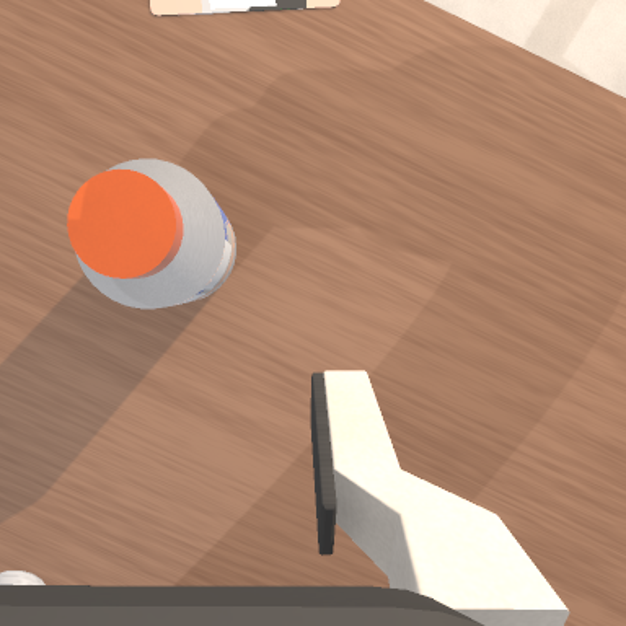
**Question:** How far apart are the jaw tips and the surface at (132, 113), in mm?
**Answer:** Close to 193 millimeters.

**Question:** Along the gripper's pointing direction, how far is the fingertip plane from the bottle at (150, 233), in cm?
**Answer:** Close to 6.7 centimeters.

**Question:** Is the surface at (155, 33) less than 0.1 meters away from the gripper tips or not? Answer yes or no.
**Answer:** No

